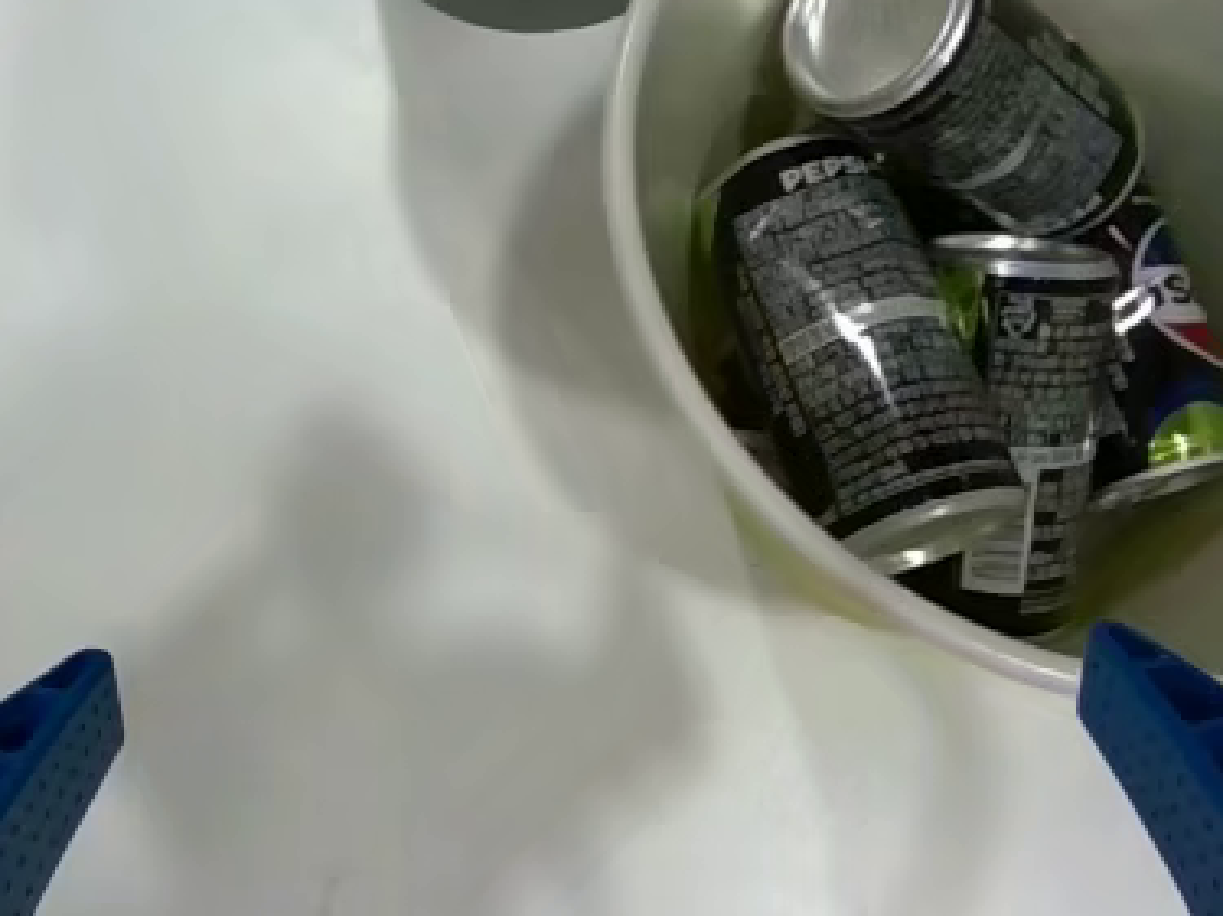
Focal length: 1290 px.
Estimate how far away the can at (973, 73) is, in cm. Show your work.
Actual size ≈ 5.1 cm
Opposite edges: (897, 158), (1032, 8)
Size in pixels = √((1032 − 897)² + (158 − 8)²) = 202 px
Distance = focal length × actual size / size in pixels = 1290 × 5.1 / 202 = 32.6 cm
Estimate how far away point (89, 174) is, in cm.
50.2
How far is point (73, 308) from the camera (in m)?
0.484
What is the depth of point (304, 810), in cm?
42.4
